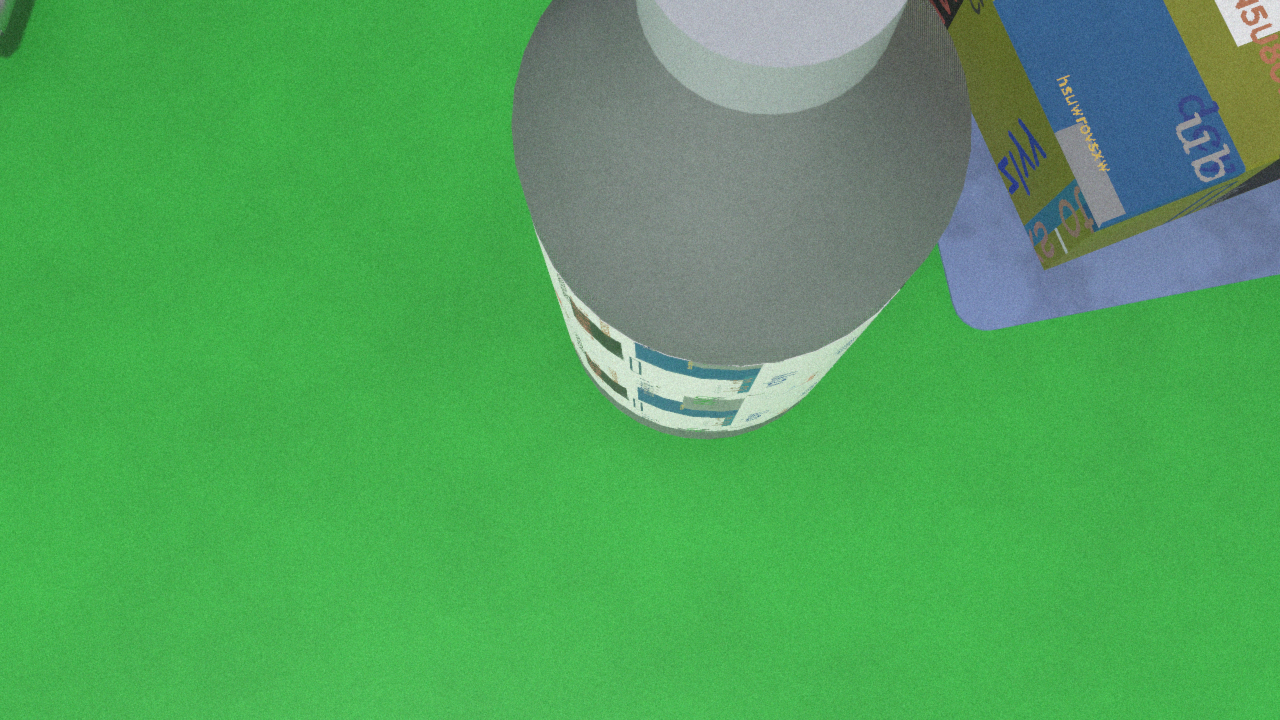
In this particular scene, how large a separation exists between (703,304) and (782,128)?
0.105ft

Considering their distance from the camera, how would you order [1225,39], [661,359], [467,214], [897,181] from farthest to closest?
[467,214] → [1225,39] → [661,359] → [897,181]

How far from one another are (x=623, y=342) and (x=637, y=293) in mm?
29

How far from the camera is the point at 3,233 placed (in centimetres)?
30.7

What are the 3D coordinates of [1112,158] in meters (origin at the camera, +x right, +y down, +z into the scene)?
(0.101, -0.043, 0.266)

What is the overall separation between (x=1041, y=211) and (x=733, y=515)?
101 millimetres

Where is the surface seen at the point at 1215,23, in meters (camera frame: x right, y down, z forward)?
(0.125, -0.073, 0.271)

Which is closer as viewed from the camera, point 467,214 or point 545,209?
point 545,209

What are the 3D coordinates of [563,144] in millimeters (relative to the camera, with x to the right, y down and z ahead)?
(-10, -29, 168)

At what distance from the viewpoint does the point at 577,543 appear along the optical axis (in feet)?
0.961

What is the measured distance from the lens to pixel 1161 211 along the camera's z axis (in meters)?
0.277

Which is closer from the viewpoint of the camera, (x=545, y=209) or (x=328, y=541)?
(x=545, y=209)

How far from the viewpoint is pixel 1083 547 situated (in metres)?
0.292

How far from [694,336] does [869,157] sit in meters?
0.036

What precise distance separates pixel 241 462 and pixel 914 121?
19.6cm

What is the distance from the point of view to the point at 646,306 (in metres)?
0.173

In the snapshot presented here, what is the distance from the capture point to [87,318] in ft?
0.994

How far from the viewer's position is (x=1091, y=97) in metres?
0.269

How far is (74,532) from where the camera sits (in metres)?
0.294

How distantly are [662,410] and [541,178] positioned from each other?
0.303 ft

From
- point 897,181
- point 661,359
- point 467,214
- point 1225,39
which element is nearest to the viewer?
point 897,181

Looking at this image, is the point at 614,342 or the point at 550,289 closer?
the point at 614,342

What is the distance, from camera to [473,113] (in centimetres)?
31.1
